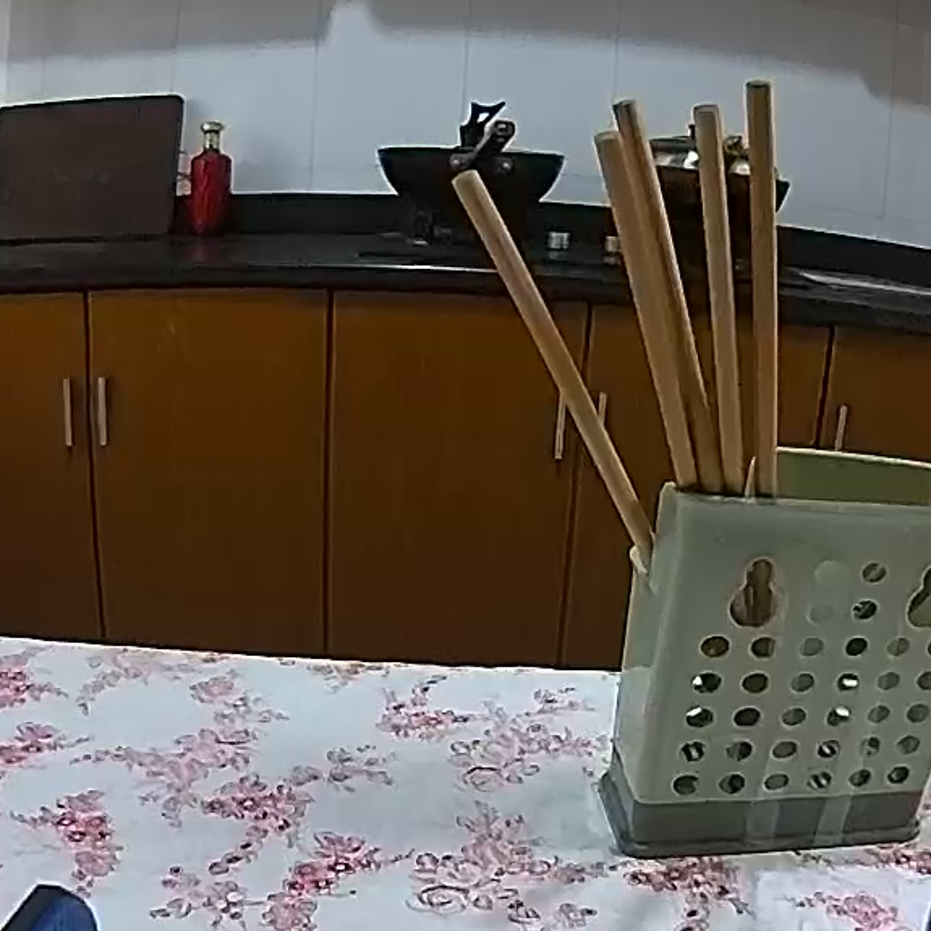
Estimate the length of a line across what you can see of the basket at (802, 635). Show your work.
Actual size ≈ 15.7 cm
Opposite edges: (777, 849), (840, 453)
Apparent size = √((840 - 777)² + (849 - 453)²) = 401 px
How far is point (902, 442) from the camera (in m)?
1.517
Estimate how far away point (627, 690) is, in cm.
37.8
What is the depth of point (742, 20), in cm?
175.2
